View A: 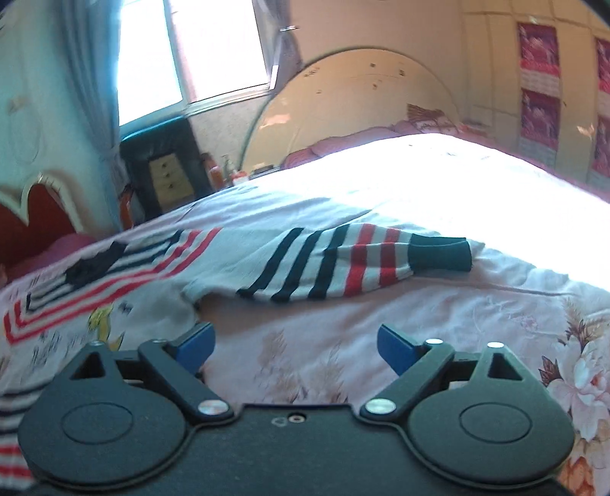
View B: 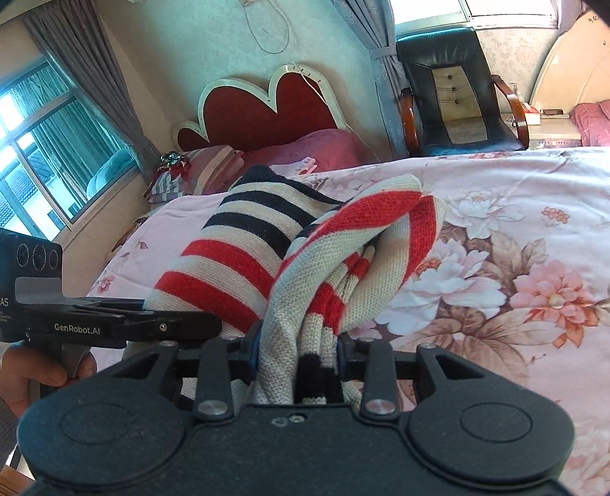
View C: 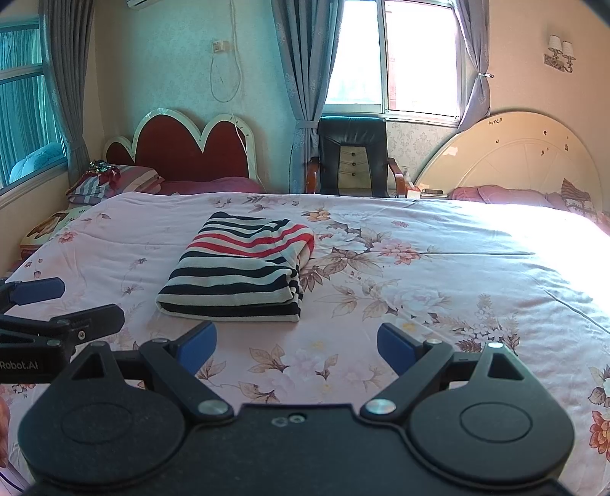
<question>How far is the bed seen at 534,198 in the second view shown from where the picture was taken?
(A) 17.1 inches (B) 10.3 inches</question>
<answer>B</answer>
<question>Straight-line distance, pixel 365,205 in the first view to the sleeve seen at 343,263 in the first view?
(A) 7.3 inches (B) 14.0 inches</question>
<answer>A</answer>
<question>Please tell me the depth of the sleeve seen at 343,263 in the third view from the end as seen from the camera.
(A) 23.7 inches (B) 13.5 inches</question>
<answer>B</answer>
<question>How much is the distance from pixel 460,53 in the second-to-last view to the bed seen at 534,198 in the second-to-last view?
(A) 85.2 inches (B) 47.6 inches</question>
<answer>B</answer>
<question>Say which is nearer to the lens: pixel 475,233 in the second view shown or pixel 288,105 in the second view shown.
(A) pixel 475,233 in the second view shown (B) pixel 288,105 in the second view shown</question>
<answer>A</answer>
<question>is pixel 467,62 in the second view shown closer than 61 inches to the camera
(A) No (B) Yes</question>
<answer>B</answer>
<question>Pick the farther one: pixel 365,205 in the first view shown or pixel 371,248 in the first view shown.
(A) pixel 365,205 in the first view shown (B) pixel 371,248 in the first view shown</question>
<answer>A</answer>
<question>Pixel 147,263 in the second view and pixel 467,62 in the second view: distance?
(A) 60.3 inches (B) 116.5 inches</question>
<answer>A</answer>
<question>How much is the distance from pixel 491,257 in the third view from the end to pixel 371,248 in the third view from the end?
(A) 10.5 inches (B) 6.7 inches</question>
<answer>B</answer>
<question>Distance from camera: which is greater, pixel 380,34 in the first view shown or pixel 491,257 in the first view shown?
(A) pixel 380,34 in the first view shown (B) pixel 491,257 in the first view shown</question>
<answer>A</answer>
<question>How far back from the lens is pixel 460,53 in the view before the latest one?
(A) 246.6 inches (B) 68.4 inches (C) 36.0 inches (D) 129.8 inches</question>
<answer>C</answer>
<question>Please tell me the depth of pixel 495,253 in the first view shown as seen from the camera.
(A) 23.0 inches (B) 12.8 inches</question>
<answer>B</answer>
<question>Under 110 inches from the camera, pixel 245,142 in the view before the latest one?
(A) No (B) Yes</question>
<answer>B</answer>
